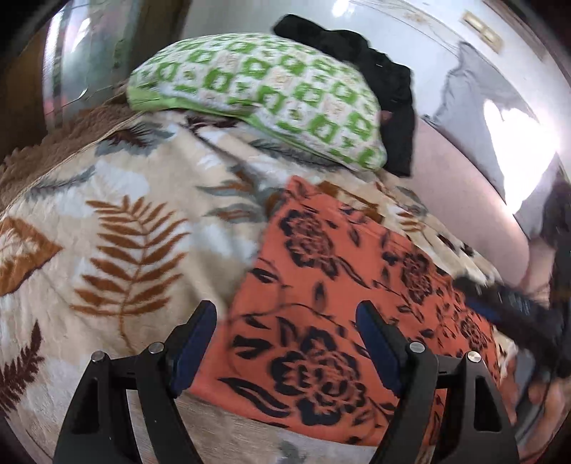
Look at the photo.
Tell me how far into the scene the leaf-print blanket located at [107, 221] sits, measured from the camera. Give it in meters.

0.175 meters or so.

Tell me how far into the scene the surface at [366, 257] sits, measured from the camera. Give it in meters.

0.250 meters or so.

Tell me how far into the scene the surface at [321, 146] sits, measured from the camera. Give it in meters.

0.332 meters or so.

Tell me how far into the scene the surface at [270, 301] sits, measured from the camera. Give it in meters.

0.163 meters or so.

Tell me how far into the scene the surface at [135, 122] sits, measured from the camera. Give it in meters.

0.290 meters or so.

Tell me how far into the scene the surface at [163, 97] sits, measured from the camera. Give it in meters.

0.272 meters or so.

